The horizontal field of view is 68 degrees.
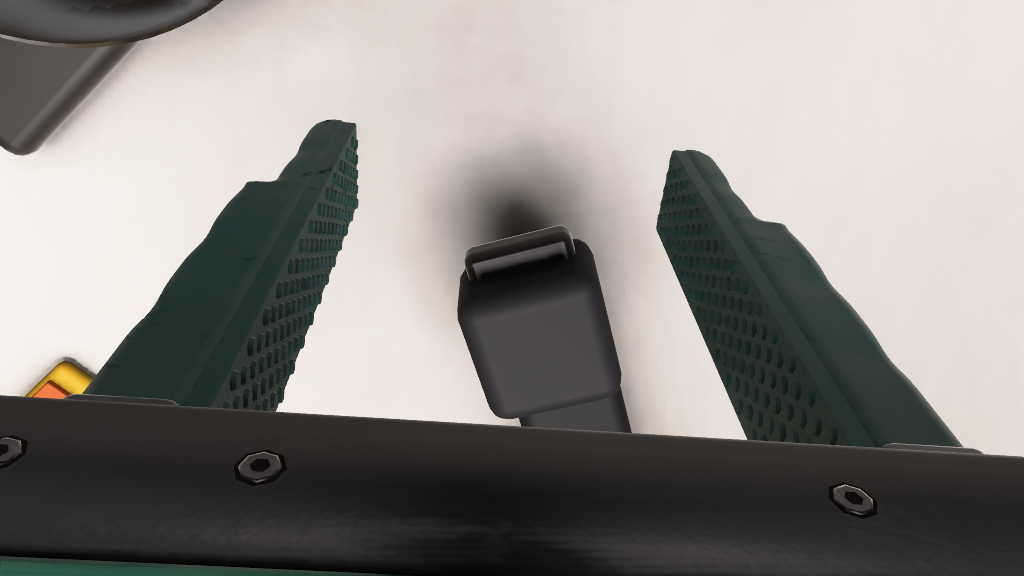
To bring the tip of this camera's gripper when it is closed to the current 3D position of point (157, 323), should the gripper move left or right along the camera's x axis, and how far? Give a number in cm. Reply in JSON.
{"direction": "left", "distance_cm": 5.1}

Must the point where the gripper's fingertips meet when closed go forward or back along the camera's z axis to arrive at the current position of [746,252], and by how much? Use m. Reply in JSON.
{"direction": "back", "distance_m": 0.056}

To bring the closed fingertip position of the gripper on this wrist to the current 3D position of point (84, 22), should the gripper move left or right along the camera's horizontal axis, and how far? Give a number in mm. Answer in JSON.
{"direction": "left", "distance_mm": 132}

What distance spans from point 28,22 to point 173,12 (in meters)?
0.05

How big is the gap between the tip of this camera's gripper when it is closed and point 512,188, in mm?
105

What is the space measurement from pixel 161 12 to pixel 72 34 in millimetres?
27

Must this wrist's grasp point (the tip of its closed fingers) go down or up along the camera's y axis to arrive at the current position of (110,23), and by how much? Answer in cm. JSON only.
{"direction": "up", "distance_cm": 5.1}

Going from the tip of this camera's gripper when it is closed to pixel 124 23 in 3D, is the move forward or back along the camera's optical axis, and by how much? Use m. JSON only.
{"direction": "forward", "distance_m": 0.025}

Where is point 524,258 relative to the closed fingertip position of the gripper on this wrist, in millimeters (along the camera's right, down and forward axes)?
(4, 20, 62)

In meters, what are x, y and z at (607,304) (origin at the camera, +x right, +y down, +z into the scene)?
(0.043, 0.007, 0.339)

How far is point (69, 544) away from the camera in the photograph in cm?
6.2

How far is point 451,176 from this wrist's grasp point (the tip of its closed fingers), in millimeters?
106

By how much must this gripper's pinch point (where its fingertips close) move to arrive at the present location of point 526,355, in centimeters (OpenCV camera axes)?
(0.5, 5.4, 6.1)

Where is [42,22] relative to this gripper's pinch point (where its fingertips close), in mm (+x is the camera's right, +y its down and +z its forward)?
(-144, -51, 25)

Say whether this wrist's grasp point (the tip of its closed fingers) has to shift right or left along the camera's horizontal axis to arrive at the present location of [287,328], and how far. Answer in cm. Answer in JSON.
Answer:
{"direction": "left", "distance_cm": 4.0}

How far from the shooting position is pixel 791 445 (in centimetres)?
8.2

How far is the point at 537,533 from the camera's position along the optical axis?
0.223ft

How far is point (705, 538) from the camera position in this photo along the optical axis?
0.228 ft

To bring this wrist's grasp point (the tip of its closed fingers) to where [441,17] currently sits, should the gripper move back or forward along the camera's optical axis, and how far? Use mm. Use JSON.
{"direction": "forward", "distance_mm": 71}
